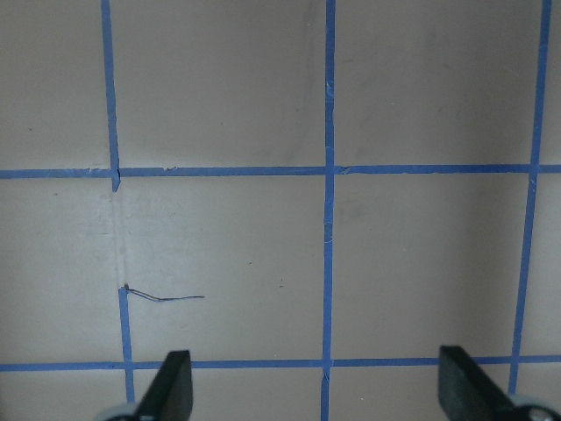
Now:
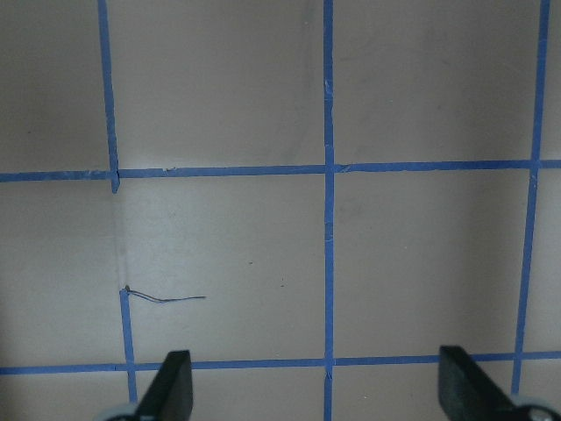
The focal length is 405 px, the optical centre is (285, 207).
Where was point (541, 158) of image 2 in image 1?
[540, 162]
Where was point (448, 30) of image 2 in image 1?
[449, 34]
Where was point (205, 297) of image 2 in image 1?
[204, 297]
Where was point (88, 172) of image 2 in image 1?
[88, 170]
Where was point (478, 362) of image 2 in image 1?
[477, 364]
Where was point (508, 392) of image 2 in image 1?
[507, 393]
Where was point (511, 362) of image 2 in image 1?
[508, 365]
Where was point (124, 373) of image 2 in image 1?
[122, 371]
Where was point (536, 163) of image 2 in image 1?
[535, 168]
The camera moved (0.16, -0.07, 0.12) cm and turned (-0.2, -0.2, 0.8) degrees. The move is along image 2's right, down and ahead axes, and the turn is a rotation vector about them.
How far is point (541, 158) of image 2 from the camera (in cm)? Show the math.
Match in image 1: (540, 162)
Lens distortion: small
Without the rotation = (540, 162) rotated by (0.2, 0.2, -0.8) degrees = (541, 157)
Shift in y = 157 - 158 = -1 px, too small to triangulate
Depth ≈ 46.9 cm
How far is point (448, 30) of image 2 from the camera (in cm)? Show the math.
Match in image 1: (449, 34)
Lens distortion: small
Without the rotation = (449, 34) rotated by (0.2, 0.2, -0.8) degrees = (448, 30)
Shift in x = 448 - 448 = 0 px, too small to triangulate
Depth ≈ 44.4 cm
